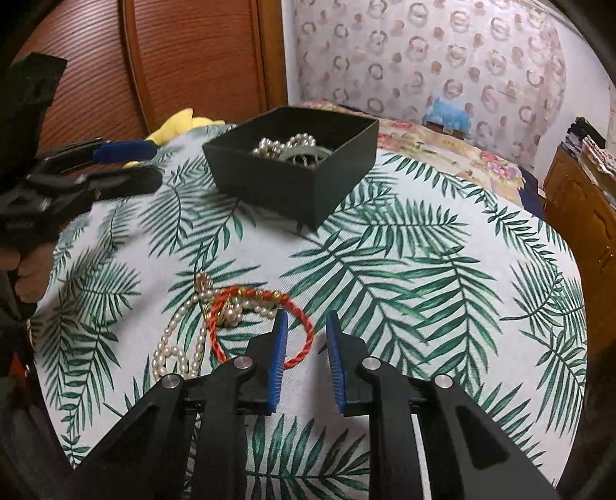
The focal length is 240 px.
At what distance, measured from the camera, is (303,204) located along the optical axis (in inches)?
6.93

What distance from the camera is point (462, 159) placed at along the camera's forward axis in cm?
87.1

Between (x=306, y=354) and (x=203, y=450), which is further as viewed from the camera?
(x=306, y=354)

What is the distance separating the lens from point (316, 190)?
6.35 inches

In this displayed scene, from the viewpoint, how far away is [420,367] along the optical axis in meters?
0.117

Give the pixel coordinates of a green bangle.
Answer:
[308, 151]

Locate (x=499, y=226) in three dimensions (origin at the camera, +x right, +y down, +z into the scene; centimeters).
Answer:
(19.9, -3.4, 18.3)

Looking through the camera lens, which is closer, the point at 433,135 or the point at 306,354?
the point at 306,354

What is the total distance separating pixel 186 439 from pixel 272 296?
4.06 inches

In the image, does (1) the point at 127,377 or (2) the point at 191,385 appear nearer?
(2) the point at 191,385

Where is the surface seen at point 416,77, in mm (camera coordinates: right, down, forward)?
(859, -1428, 1300)

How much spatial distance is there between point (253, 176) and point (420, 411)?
191 mm

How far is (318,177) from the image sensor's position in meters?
0.155

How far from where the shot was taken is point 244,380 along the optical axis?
0.234 ft

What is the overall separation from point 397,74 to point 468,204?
1911 millimetres

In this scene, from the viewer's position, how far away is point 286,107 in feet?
0.822

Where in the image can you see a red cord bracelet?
(298, 350)

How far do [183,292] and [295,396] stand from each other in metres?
0.110

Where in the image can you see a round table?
(481,308)

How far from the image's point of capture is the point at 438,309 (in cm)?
13.9

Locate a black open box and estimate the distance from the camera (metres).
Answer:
(327,185), 0.172 metres

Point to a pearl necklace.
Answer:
[169, 346]
